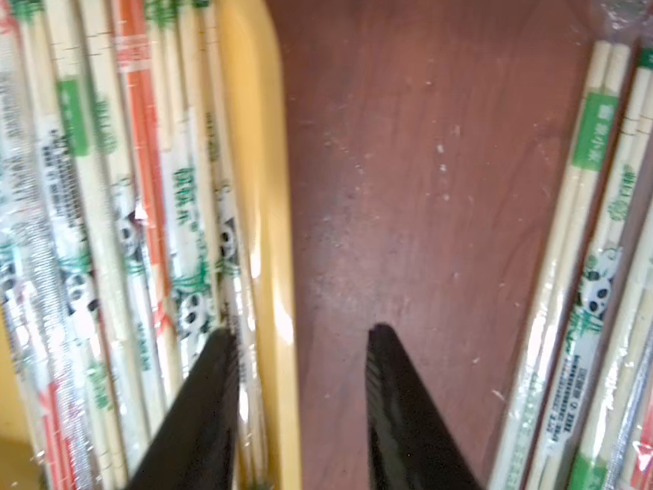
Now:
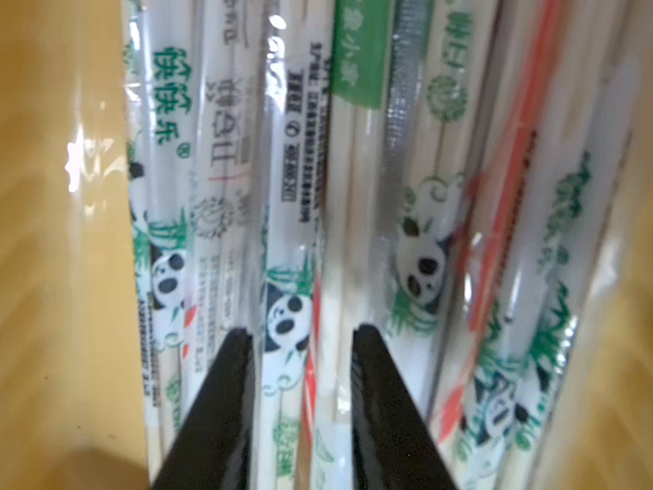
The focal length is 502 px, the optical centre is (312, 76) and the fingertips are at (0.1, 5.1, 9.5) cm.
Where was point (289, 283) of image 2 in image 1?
[73, 266]
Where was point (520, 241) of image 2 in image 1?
[166, 209]
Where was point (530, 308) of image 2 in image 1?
[184, 247]
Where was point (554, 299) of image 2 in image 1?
[201, 240]
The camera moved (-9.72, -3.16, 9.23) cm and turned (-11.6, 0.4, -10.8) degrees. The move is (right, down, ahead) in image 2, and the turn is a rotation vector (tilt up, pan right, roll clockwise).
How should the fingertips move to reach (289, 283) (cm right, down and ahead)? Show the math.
In image 1: (73, 266)
Lens distortion: small
Corrected for the turn = (73, 266) rotated by (11.6, -0.4, 10.8) degrees = (59, 112)
Parallax in x = 59 - 289 = -230 px
Pixels from centre = 59 - 312 = -253 px
Depth = (focal length · move right - pixels from centre · move ahead) / parallax = (502 · (-9.72) - (-253) · 9.23) / (-230) = (-4879.44 - (-2335.19)) / (-230) = -2544.25 / (-230) = 11.1 cm
Right of the camera ≈ -0.5 cm
Down from the camera ≈ 4.2 cm
From the fingertips = (right, down, depth) - fingertips = (-0.5, 4.2, 11.1) - (0.1, 5.1, 9.5) = (-0.6, -0.9, 1.6) cm
If I closed now, would that point be between the fingertips? no
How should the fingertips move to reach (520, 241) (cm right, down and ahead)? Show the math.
In image 1: (166, 209)
Lens distortion: small
Corrected for the turn = (166, 209) rotated by (11.6, -0.4, 10.8) degrees = (154, 76)
Parallax in x = 154 - 520 = -366 px
Pixels from centre = 154 - 312 = -158 px
Depth = (focal length · move right - pixels from centre · move ahead) / parallax = (502 · (-9.72) - (-158) · 9.23) / (-366) = (-4879.44 - (-1458.34)) / (-366) = -3421.1 / (-366) = 9.3 cm
Right of the camera ≈ 3.9 cm
Down from the camera ≈ 2.9 cm
From the fingertips = (right, down, depth) - fingertips = (3.9, 2.9, 9.3) - (0.1, 5.1, 9.5) = (3.8, -2.2, -0.2) cm
If I closed now, would that point be between the fingertips? no
